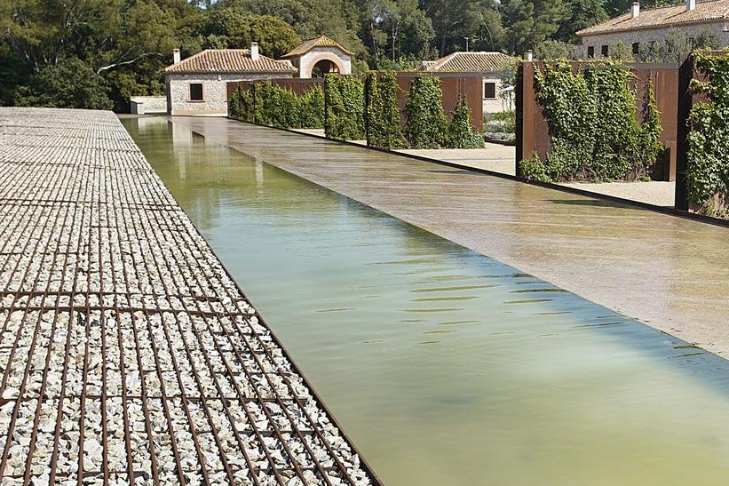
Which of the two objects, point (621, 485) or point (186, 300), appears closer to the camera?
point (621, 485)

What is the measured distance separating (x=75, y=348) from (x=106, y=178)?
41.5 feet

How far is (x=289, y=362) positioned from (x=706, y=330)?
9.12 ft

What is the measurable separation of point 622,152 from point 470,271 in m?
9.26

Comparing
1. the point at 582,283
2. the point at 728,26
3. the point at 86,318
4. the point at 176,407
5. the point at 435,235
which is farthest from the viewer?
the point at 728,26

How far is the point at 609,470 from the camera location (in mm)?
4592

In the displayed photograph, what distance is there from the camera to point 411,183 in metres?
18.5

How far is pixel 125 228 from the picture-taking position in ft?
39.8

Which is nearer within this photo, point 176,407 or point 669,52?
point 176,407

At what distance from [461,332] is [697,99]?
723cm

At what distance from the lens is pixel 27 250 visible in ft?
34.0

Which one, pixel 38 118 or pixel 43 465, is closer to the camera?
pixel 43 465

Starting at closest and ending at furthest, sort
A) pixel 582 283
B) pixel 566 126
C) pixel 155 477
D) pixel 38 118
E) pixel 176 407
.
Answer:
pixel 155 477
pixel 176 407
pixel 582 283
pixel 566 126
pixel 38 118

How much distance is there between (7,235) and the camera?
11288mm

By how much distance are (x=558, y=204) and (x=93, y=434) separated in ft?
36.1

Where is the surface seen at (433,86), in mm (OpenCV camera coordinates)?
(1721, -3788, 26722)

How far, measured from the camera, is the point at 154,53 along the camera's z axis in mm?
69050

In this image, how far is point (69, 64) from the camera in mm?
64457

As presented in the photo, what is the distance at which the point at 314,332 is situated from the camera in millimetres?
7329

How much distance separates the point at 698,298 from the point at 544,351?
2.13 m

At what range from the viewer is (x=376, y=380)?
6105 mm

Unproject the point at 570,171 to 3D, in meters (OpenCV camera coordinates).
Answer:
(3.43, -1.19, 17.92)

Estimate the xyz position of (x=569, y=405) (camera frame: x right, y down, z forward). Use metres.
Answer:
(1.06, 0.84, 5.51)
